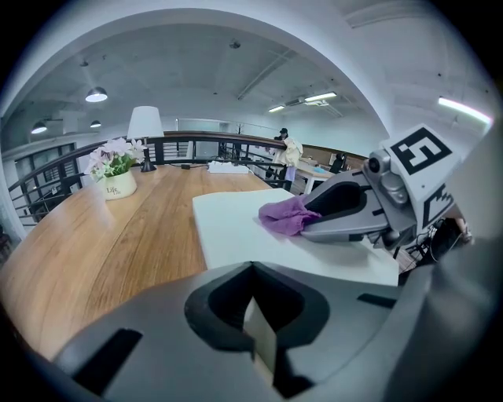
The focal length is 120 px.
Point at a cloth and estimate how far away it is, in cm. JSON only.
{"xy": [284, 217], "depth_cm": 14.9}
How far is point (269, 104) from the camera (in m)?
4.510
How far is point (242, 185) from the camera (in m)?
0.497
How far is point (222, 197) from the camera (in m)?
0.218
